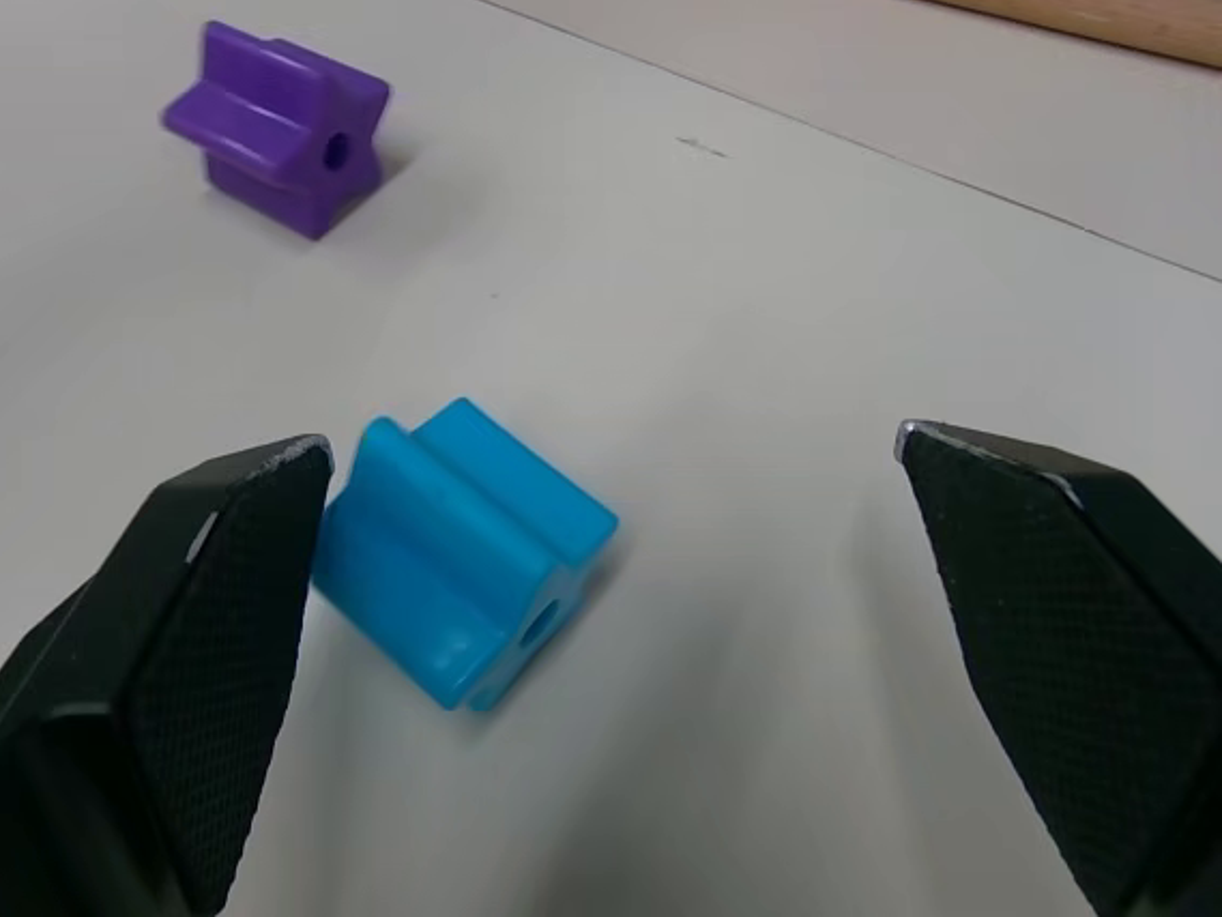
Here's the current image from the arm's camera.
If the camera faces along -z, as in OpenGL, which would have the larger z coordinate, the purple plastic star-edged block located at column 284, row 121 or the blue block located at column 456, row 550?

the blue block

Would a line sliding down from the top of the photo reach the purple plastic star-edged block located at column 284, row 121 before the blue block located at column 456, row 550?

yes

